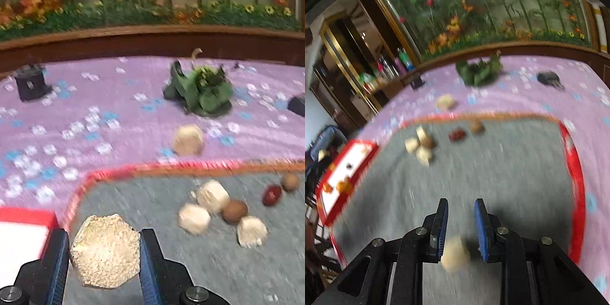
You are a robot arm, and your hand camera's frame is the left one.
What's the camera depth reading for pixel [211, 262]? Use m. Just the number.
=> 0.243
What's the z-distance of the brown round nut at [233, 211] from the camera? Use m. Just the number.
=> 0.272
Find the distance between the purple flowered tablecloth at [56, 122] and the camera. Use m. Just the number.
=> 0.479
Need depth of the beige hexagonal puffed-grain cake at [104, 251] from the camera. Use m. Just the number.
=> 0.101
